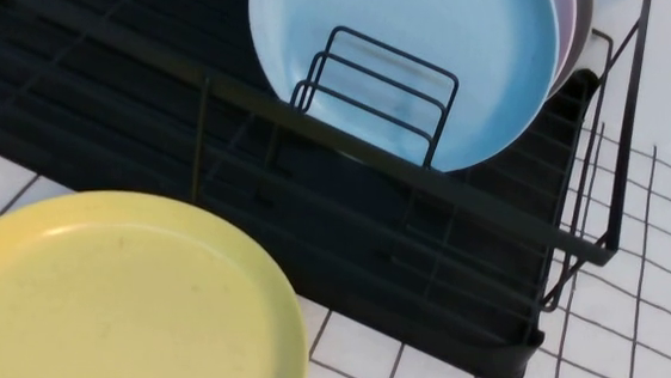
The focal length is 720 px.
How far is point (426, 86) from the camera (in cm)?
46.3
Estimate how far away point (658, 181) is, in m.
0.627
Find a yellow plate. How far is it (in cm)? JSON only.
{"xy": [143, 349], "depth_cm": 39.2}
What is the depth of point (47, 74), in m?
0.500
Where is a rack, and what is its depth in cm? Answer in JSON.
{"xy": [122, 83], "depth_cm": 51.5}
